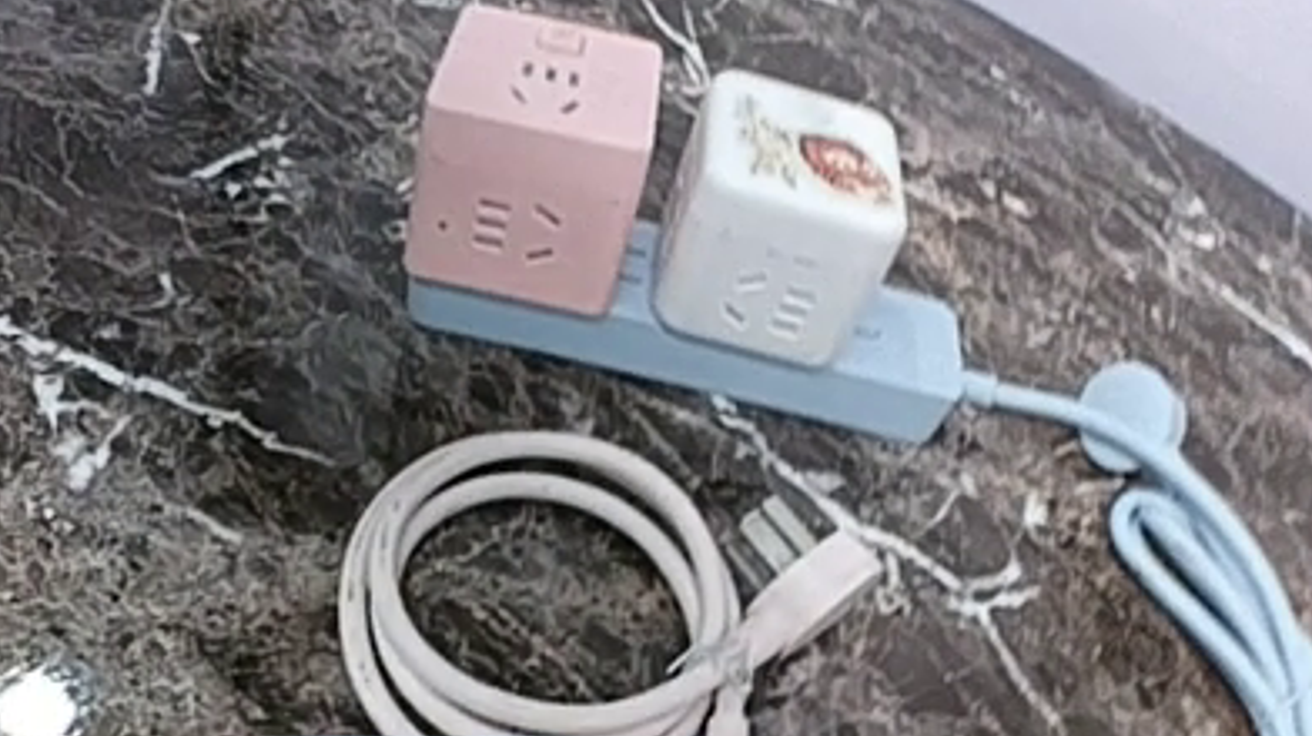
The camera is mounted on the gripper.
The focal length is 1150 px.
[request] The blue power strip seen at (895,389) would fall on which page of a book spread, right or left, if the image is printed as-is?
[reply] right
[request] If a divider is placed between the pink cube seen at (543,105) and the blue power strip, on which side of it in the image does the blue power strip end up, left or right?
[reply] right
[request] If something were placed exactly halfway between the pink cube seen at (543,105) and the white cube seen at (781,239), would it appear to the left of the pink cube seen at (543,105)?
[reply] no
[request] In a top-to-bottom list of what's in the photo, would the white cube seen at (781,239) be placed ahead of the pink cube seen at (543,105)?
[reply] no
